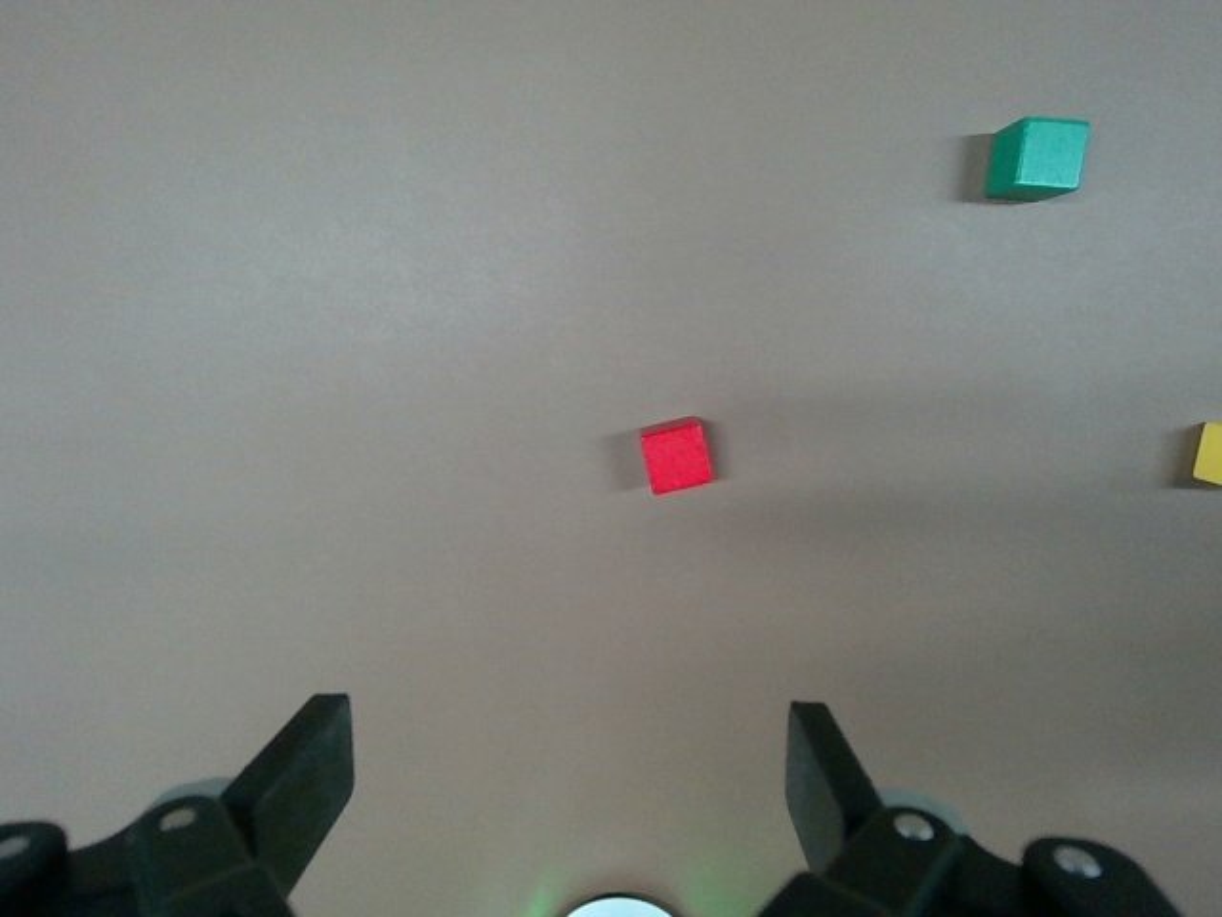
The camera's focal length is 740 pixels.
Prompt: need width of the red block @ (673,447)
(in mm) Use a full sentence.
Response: From the image, the width of the red block @ (673,447) is estimated at 50 millimeters.

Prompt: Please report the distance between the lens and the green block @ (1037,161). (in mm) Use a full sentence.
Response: From the lens, the green block @ (1037,161) is about 547 millimeters away.

